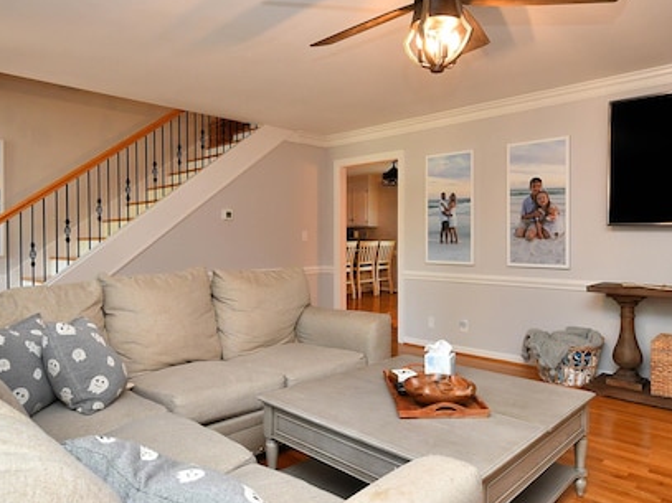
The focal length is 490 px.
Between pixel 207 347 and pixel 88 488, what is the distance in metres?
2.24

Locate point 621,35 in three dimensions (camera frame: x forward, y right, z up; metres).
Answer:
(2.84, 1.74, 1.32)

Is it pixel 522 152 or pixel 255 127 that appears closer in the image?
pixel 522 152

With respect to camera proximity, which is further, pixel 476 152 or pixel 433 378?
pixel 476 152

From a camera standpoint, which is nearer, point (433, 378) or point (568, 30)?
point (433, 378)

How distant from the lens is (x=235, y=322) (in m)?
3.03

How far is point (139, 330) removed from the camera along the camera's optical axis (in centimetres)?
262

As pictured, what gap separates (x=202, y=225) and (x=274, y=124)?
1.35 metres

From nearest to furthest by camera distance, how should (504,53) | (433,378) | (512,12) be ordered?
(433,378), (512,12), (504,53)

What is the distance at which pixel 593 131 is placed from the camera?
3.80 m

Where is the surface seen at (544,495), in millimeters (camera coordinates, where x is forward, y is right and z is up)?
(1982, 854, -996)

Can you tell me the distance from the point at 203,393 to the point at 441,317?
3119 millimetres

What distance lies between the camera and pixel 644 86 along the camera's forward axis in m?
3.50

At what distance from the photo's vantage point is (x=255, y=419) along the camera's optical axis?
8.04 feet

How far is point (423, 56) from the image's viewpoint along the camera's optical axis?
6.21 ft

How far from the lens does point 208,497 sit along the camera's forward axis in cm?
82

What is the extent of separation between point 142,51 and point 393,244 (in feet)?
20.9

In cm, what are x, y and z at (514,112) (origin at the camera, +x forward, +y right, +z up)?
(427, 161, 125)

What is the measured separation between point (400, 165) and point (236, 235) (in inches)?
75.4

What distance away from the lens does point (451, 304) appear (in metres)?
4.85

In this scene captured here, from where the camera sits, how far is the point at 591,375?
3656 millimetres

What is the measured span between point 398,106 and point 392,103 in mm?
139

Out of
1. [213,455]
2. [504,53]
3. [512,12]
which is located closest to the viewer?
[213,455]
